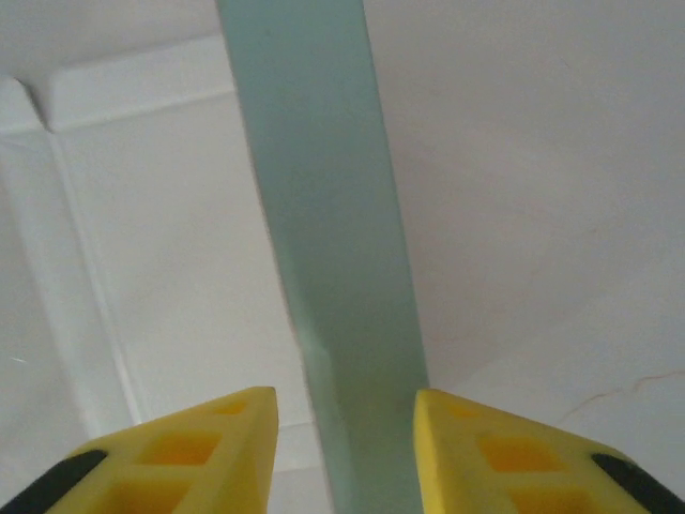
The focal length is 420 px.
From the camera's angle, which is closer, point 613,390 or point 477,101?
point 477,101

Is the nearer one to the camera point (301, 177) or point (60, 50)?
point (301, 177)

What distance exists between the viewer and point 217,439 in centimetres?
7.0

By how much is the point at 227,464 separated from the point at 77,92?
0.754 feet

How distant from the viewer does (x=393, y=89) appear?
0.213 metres

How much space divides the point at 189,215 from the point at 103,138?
0.061m

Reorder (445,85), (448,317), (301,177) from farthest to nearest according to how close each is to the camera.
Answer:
(448,317), (445,85), (301,177)

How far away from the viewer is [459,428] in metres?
0.072

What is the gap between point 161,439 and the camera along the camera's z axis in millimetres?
70

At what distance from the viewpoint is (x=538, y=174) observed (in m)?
0.218

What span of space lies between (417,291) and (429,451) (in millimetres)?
153

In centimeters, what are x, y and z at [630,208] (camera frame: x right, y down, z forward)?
(15.3, -2.6, 21.9)

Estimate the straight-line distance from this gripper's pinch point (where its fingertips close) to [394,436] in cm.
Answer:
1.6

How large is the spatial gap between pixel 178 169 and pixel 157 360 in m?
0.110

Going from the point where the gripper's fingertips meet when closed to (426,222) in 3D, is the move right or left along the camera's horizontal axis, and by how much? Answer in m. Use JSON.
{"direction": "right", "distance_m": 0.044}

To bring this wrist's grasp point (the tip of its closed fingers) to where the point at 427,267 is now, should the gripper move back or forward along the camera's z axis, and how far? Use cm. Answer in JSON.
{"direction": "forward", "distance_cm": 13.4}

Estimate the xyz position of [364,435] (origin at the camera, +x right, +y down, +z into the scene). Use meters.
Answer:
(0.006, 0.043, 0.101)

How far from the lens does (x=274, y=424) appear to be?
9.3cm

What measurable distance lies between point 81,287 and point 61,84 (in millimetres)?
109

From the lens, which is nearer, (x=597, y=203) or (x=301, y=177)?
(x=301, y=177)

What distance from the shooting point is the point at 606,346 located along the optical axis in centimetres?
23.3

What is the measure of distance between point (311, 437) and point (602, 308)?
0.590ft

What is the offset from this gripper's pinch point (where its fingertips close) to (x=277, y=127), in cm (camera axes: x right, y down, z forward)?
(-1.7, -6.6, 1.2)

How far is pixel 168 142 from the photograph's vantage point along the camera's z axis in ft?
0.726

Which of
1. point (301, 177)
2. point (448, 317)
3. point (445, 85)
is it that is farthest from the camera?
point (448, 317)

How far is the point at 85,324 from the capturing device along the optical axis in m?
0.241

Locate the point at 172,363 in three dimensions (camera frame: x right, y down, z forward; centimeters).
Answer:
(-9.7, 6.2, 24.3)
